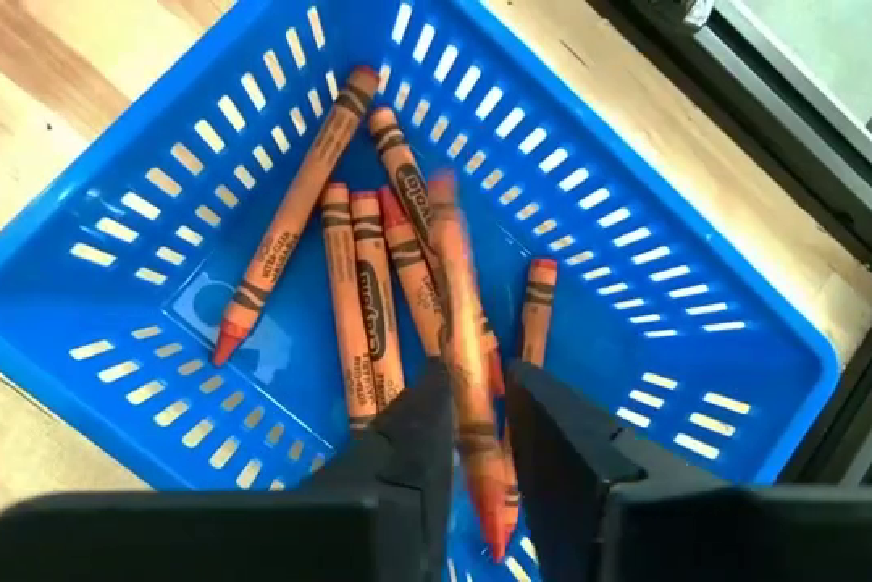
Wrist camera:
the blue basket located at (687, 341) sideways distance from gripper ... 62 mm right
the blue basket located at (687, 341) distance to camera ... 154 mm
